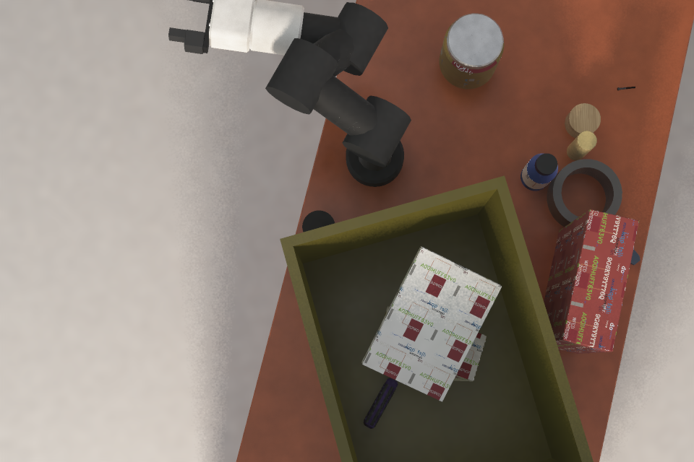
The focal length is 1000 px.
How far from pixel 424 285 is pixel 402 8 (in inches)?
18.36

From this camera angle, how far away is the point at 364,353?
4.848 feet

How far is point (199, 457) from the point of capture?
208.5 centimetres

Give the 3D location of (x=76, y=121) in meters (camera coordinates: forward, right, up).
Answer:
(2.186, -0.590, 0.239)

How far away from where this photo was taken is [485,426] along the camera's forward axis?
4.794 ft

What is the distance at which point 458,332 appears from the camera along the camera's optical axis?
135.8 centimetres

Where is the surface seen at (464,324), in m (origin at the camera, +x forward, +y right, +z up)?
(1.357, 0.159, -0.127)

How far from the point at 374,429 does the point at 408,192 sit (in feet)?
1.17

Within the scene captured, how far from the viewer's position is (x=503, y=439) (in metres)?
1.46

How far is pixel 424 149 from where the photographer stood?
4.990 ft

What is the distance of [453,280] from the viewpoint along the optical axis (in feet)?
4.42

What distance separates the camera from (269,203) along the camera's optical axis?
2156mm

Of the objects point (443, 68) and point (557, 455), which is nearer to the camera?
point (557, 455)

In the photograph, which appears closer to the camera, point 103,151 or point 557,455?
point 557,455

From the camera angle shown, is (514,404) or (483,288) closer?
(483,288)

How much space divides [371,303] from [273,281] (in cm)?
67.4

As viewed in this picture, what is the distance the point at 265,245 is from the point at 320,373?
2.979 feet

